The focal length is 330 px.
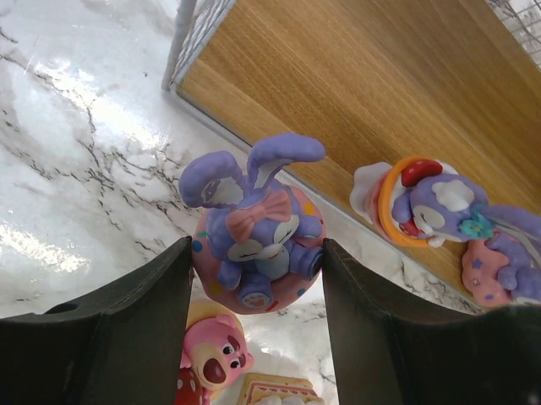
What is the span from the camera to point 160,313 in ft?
0.32

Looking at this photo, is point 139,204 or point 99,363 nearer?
point 99,363

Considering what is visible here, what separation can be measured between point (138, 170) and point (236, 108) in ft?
0.20

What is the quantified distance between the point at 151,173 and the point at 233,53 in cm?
7.8

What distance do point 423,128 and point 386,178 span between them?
88mm

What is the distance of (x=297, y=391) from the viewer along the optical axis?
0.20m

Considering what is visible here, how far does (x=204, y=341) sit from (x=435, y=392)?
133mm

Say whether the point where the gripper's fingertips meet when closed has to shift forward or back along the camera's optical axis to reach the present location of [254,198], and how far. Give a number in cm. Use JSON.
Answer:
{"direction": "back", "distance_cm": 3.8}

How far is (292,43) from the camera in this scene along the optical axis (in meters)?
0.19

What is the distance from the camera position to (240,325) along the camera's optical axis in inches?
7.64

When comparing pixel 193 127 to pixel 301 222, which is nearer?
pixel 301 222

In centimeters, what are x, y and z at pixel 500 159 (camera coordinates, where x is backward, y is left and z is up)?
(-25.7, -17.8, 3.7)

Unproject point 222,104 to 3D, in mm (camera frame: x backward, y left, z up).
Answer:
(-177, 27, 55)

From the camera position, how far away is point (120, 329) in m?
0.07

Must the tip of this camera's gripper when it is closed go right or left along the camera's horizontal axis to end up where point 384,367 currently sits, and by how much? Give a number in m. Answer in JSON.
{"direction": "right", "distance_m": 0.028}

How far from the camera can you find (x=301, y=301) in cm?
21.7

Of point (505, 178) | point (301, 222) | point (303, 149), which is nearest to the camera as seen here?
point (303, 149)

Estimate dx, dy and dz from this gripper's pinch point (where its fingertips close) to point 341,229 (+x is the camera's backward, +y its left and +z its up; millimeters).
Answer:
(-75, -53, 3)

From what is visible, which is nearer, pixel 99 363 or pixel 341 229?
pixel 99 363

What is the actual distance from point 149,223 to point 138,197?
15mm

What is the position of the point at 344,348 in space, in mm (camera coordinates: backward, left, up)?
(-97, -21, -42)

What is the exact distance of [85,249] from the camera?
170mm

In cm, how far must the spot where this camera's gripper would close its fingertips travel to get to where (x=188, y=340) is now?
6.1

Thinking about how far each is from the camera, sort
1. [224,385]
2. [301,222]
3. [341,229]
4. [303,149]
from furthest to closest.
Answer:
[341,229], [224,385], [301,222], [303,149]

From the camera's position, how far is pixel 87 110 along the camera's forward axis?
0.17 meters

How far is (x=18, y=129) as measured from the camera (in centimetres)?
15.7

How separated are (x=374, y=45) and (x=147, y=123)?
147 millimetres
